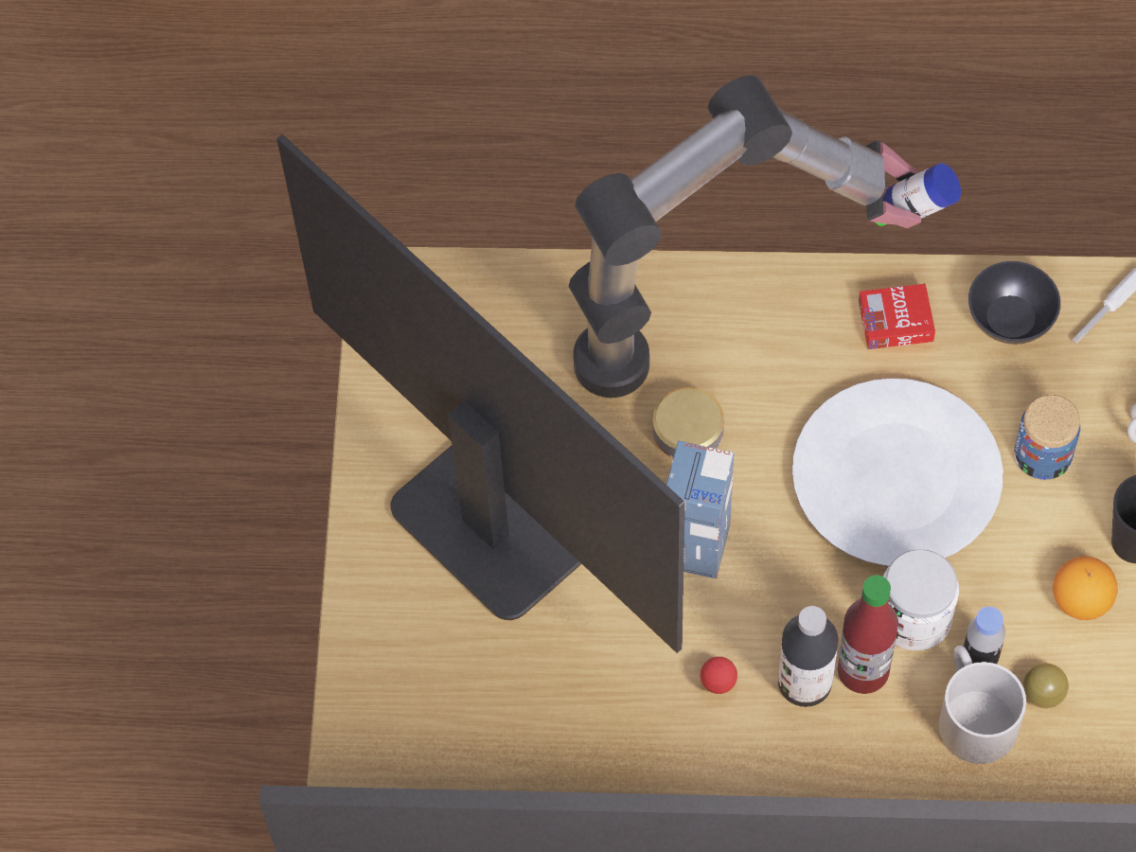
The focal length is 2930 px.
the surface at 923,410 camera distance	3.51 meters.
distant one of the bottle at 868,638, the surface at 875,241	The surface at 875,241.
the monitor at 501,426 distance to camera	3.19 meters.
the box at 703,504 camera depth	3.26 meters.
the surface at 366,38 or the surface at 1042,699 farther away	The surface at 366,38.
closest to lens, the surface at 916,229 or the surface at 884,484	The surface at 884,484.
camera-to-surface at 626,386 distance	3.52 meters.
